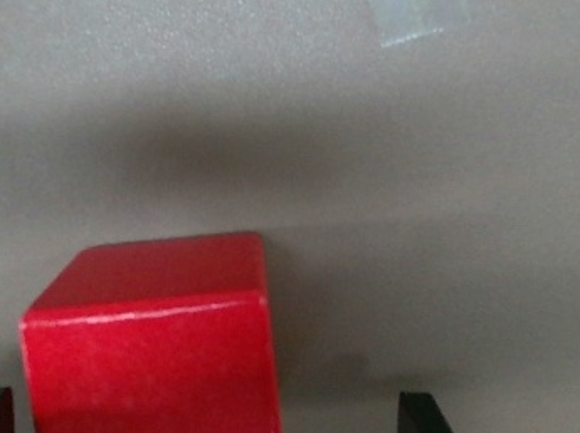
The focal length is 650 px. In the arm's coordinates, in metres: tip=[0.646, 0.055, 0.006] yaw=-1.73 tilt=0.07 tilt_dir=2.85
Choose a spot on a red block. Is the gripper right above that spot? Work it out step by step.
Red block: at (148, 341)
Where the gripper would land: (208, 405)
Error right in the image: about -0.008 m
Error up in the image: about 0.033 m
Image right, in the arm's axes = (cos(yaw), sin(yaw)) = (cos(-1.73), sin(-1.73)) = (-0.159, -0.987)
Image up, in the arm's axes = (-sin(yaw), cos(yaw)) = (0.987, -0.159)
Move = error right * image right + error up * image up = -0.008 * (-0.159, -0.987) + 0.033 * (0.987, -0.159) = (0.034, 0.003) m
New position = tip + move = (0.646, 0.055) + (0.034, 0.003) = (0.680, 0.058) m
Distance to move = sqrt(0.034^2 + 0.003^2) = 0.034 m
Lined up (within 0.02 m)? 0.034 >= 0.02, so no
